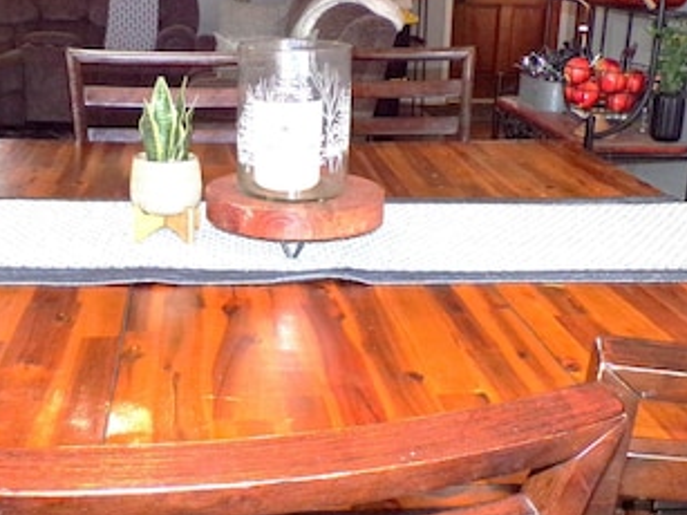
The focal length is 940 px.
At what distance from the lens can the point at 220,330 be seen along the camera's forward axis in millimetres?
1045

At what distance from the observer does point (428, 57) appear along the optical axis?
7.25 feet

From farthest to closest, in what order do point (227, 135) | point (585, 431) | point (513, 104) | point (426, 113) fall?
point (426, 113) > point (513, 104) > point (227, 135) > point (585, 431)

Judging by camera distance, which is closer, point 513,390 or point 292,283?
point 513,390

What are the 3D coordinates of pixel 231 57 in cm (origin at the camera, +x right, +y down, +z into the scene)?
(-19, -34, 157)

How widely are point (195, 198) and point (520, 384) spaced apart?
0.53m

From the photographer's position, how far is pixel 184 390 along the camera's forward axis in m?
0.91

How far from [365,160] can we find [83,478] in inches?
56.5

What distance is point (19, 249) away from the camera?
1256 millimetres

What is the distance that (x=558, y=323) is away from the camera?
1105mm

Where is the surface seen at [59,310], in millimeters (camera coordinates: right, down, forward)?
(-330, 61, 1083)

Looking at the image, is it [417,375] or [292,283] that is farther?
[292,283]

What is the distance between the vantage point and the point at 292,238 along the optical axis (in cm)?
123

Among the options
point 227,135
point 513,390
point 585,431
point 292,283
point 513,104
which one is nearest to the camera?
point 585,431

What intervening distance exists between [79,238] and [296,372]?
0.51 metres

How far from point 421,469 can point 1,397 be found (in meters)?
0.53

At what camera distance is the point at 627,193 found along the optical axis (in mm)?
1681

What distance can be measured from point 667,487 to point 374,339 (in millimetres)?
450

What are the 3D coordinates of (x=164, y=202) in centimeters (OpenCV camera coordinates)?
(-24, -7, 125)

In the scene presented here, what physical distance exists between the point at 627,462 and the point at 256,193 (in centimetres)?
77

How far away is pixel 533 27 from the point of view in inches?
281

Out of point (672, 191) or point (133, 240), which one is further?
point (672, 191)

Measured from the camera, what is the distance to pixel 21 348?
3.22 feet
